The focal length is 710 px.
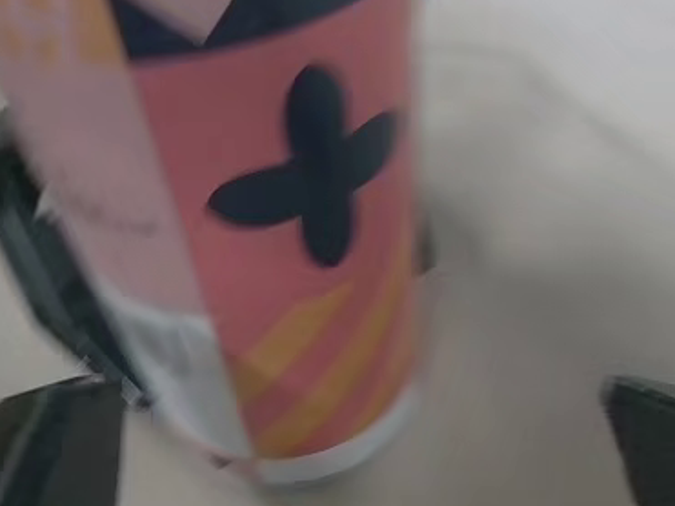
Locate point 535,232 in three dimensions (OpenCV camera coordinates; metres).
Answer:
(0.051, -0.005, 0.188)

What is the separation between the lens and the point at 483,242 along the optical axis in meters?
0.187

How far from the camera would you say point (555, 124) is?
0.225 m

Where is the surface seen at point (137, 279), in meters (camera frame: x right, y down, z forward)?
(-0.032, 0.004, 0.112)

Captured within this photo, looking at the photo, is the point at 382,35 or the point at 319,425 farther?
the point at 319,425

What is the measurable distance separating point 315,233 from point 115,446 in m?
0.043

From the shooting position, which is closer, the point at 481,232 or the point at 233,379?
the point at 233,379

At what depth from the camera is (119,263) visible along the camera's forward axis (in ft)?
0.368

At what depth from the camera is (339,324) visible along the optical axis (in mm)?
123

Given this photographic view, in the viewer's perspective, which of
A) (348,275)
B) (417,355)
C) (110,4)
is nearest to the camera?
(110,4)

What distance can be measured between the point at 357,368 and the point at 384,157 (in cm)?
4.1

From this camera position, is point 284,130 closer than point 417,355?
Yes

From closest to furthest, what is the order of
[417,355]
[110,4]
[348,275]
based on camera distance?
[110,4] → [348,275] → [417,355]

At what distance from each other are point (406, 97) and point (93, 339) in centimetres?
8.9

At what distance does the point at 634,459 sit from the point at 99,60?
0.283ft

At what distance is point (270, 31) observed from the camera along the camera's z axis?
0.292 ft

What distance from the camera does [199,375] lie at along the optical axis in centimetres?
12.4

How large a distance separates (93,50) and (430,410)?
97mm

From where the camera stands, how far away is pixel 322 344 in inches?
4.85

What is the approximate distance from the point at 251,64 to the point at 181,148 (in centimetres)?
1.5

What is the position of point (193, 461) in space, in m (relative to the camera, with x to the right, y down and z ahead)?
(-0.031, 0.044, 0.147)

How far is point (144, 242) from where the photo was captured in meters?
0.107

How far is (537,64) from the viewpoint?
0.838ft
